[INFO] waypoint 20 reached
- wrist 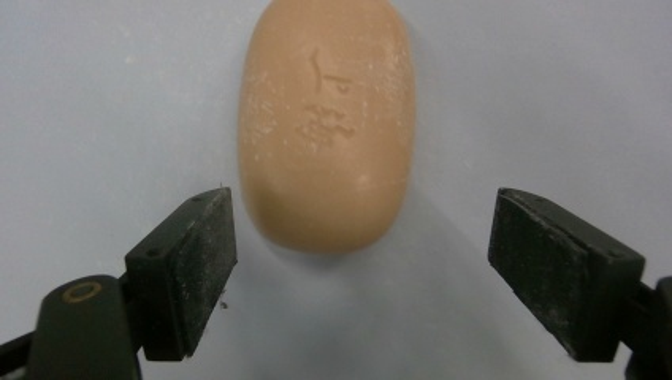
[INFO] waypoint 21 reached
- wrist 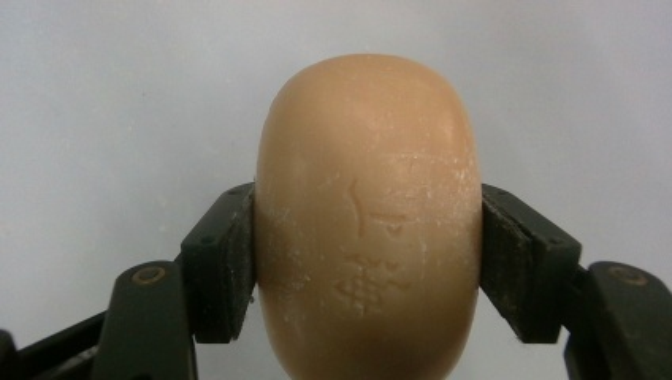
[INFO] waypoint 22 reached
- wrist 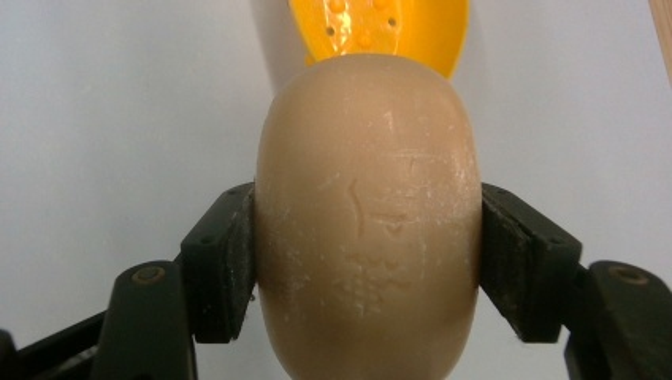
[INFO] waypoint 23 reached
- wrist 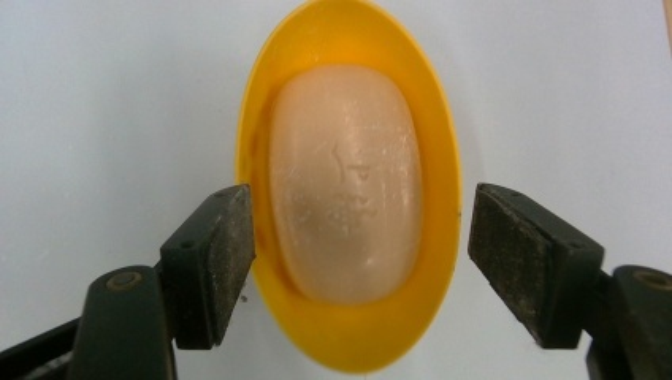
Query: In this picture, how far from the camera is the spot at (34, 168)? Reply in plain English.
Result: Roughly 0.158 metres from the viewpoint.
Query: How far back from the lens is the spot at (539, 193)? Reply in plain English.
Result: It's roughly 0.179 metres from the lens.
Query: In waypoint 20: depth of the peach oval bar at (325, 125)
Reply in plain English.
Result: The peach oval bar at (325, 125) sits about 0.101 metres away.
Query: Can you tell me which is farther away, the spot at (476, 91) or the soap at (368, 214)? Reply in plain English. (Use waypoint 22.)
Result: It would be the spot at (476, 91).
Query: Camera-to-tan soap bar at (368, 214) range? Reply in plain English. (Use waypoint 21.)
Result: 0.066 metres, roughly.
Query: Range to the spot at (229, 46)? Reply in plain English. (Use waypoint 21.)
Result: Depth: 0.147 metres.
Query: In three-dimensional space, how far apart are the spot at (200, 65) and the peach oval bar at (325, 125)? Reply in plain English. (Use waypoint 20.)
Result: roughly 0.063 metres
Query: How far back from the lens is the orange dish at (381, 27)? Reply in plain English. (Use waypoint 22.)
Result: 0.176 metres, roughly.
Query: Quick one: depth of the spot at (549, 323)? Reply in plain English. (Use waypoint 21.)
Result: 0.068 metres.
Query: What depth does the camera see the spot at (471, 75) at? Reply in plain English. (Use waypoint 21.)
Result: Approximately 0.151 metres.
